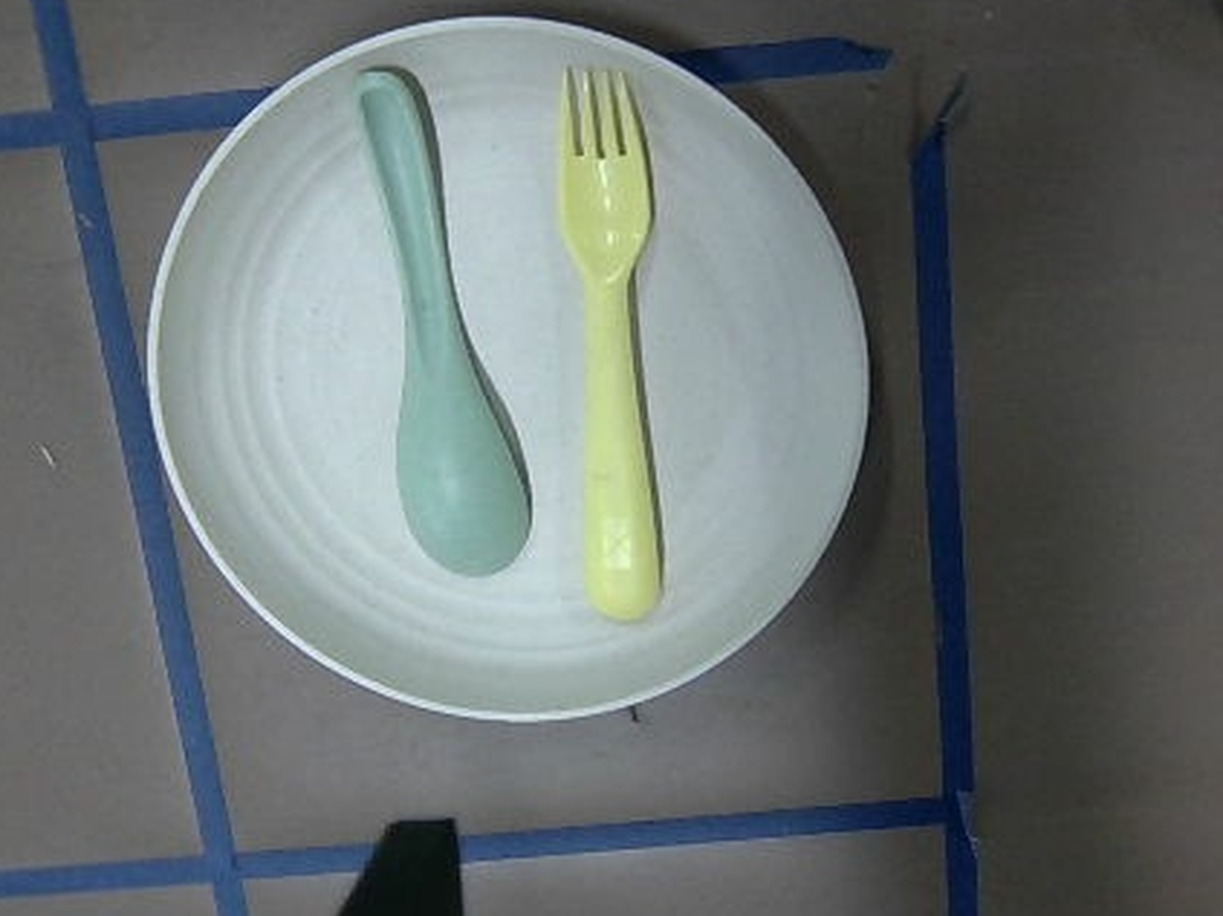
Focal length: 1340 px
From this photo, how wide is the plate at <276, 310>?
approximately 19.2 centimetres
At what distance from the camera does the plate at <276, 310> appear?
approximately 36.4 centimetres
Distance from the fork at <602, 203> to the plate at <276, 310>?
approximately 9.4 centimetres
